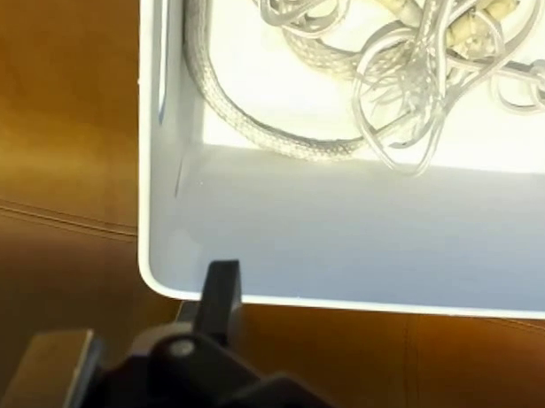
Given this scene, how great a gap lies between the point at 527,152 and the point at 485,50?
0.104 metres

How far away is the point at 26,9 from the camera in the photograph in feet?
1.581

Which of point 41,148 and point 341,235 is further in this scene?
point 41,148

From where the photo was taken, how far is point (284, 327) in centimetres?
55.9

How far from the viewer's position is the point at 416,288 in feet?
1.378

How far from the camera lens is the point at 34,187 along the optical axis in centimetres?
56.2

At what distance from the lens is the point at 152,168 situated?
0.347m

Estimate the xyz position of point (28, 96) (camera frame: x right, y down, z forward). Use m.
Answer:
(-0.191, -0.085, 0.523)

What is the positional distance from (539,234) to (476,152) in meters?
0.086

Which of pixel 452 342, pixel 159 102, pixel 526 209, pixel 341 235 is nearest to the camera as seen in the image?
pixel 159 102

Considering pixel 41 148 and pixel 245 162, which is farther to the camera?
pixel 41 148

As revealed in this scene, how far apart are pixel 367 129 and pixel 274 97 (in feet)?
0.249

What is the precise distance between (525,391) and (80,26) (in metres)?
0.486

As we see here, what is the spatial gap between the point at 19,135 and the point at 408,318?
1.234 feet

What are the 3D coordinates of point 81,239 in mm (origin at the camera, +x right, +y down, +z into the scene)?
(-160, 30, 557)

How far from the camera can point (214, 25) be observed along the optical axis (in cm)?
46.5

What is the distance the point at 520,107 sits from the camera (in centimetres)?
49.6

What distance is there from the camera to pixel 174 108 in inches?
17.76

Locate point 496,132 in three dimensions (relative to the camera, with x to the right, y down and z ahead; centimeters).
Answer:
(18.0, -5.8, 51.4)

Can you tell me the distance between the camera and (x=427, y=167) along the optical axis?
0.525m

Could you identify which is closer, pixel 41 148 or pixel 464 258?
pixel 464 258

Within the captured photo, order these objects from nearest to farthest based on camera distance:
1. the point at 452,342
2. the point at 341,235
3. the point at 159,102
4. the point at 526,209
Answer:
1. the point at 159,102
2. the point at 341,235
3. the point at 526,209
4. the point at 452,342

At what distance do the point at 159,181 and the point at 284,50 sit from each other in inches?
5.97
